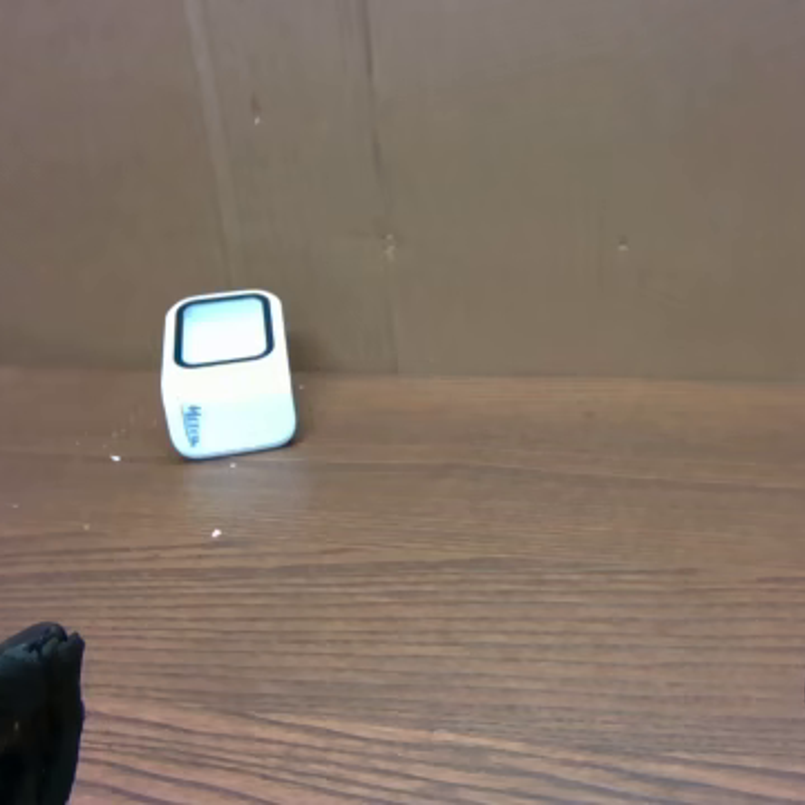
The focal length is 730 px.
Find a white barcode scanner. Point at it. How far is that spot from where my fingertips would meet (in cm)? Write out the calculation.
Where the fingertips would meet: pixel (461, 666), depth ~ 9.5 cm
White barcode scanner: pixel (229, 401), depth ~ 51.1 cm
Forward = object depth - fingertip depth = 51.1 - 9.5 = 41.6 cm
Right of the fingertips ~ -16.4 cm
Down from the fingertips ~ -3.4 cm
Distance = sqrt(forward**2 + right**2 + down**2) = sqrt(41.6**2 + (-16.4)**2 + (-3.4)**2) = 44.8 cm
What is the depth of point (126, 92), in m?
0.592
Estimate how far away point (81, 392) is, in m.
0.649
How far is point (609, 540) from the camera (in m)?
0.418
